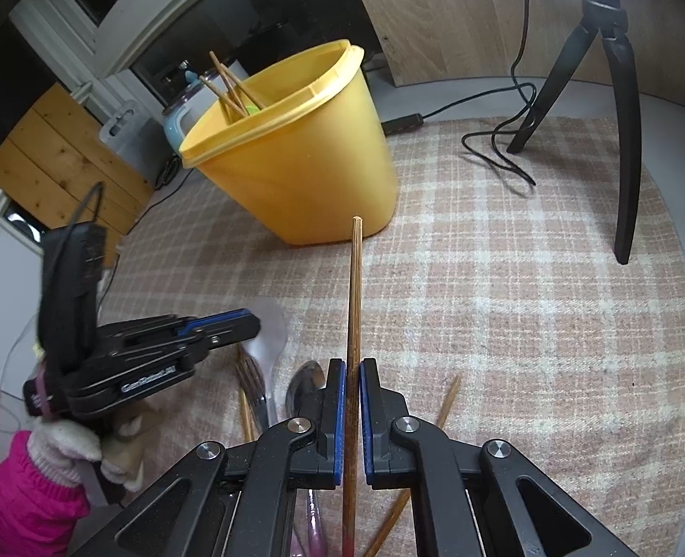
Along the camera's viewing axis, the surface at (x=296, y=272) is 0.267 metres out.
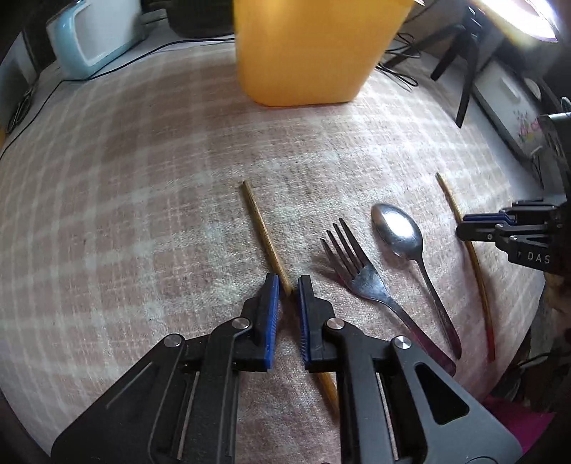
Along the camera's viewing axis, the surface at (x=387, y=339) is 0.125 metres out.
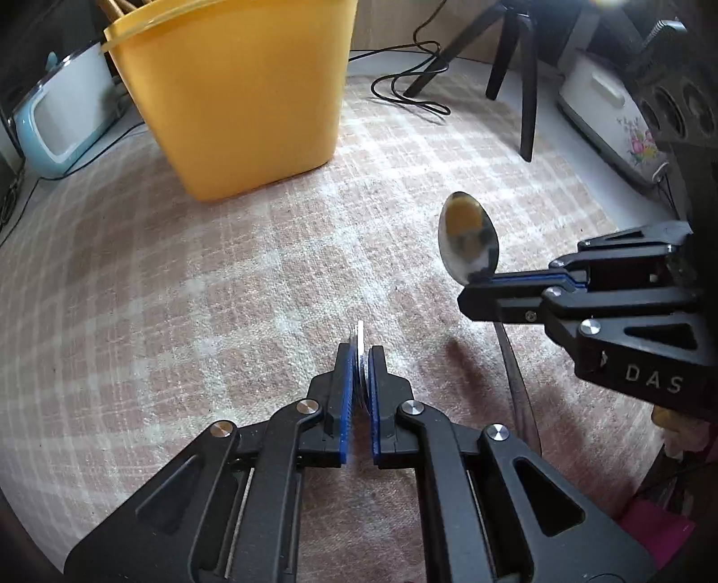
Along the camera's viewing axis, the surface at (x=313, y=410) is 0.075 metres out.
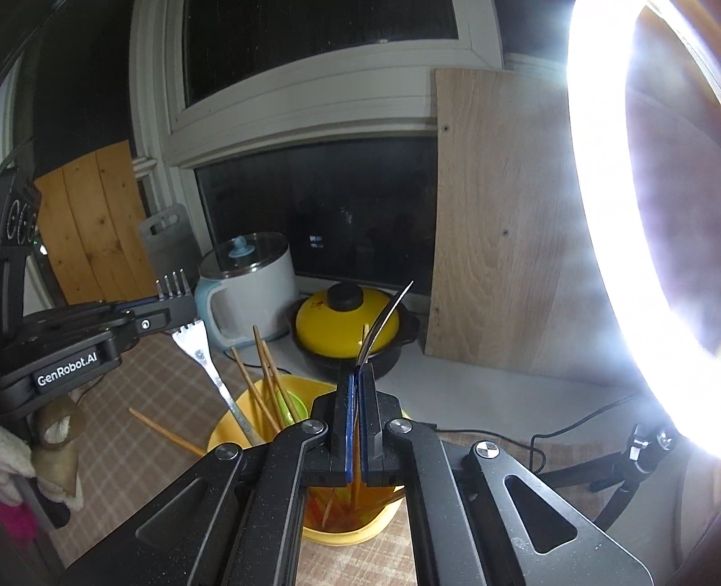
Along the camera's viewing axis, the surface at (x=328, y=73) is 0.295 metres out.
